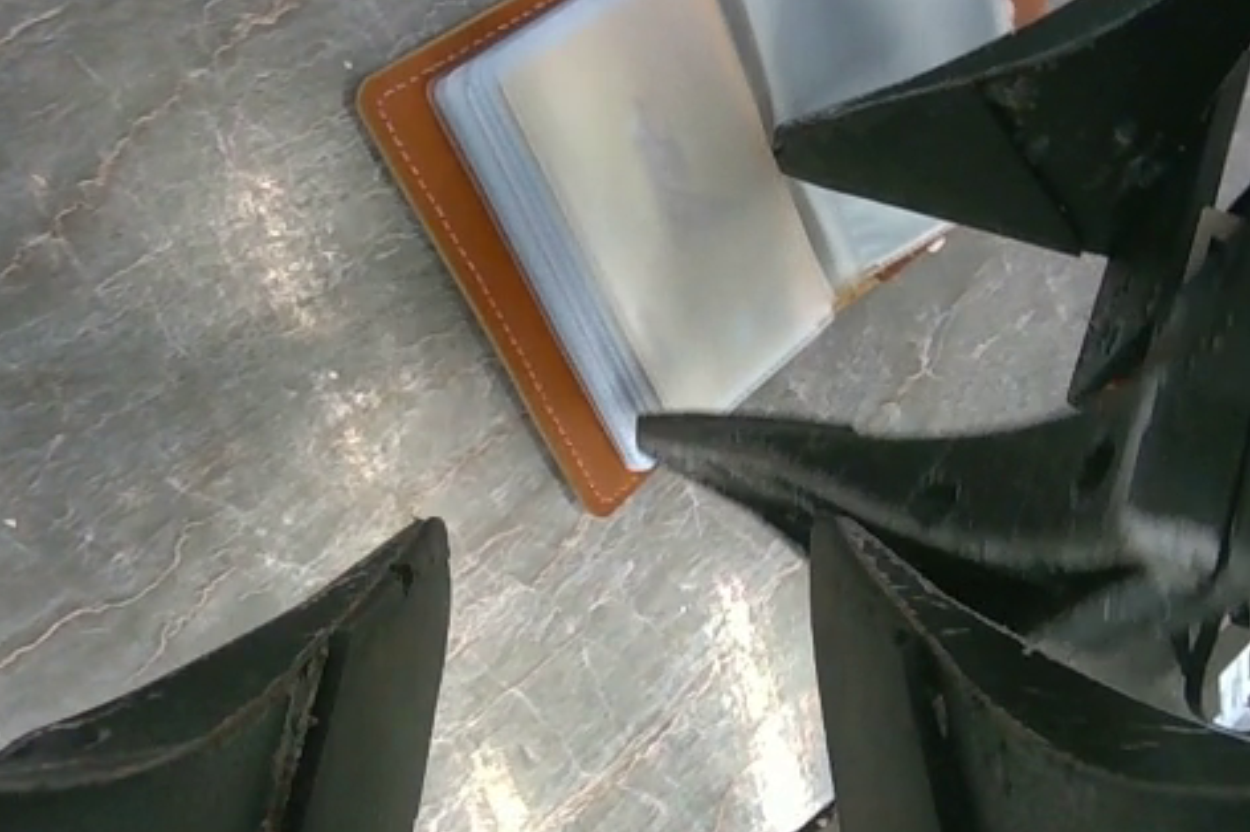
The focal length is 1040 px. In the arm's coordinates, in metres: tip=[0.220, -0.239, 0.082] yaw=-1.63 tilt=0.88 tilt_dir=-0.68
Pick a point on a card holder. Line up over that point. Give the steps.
Card holder: pixel (398, 112)
Going straight down, the gripper lands at: (417, 456)
Gap right in the picture ≈ -0.004 m
Gap up in the picture ≈ 0.066 m
Picture right, in the arm's axes = (cos(yaw), sin(yaw)) = (cos(-1.63), sin(-1.63)) = (-0.059, -0.998)
Picture up, in the arm's axes = (-sin(yaw), cos(yaw)) = (0.998, -0.059)
Move = gap right · picture right + gap up · picture up = -0.004 · (-0.059, -0.998) + 0.066 · (0.998, -0.059) = (0.066, 0.000) m
Target = tip + move = (0.220, -0.239) + (0.066, 0.000) = (0.286, -0.239) m
Distance to move = √(0.066² + 0.000²) = 0.066 m
Lined up before the move (within 0.02 m)? 0.066 ≥ 0.02, so no
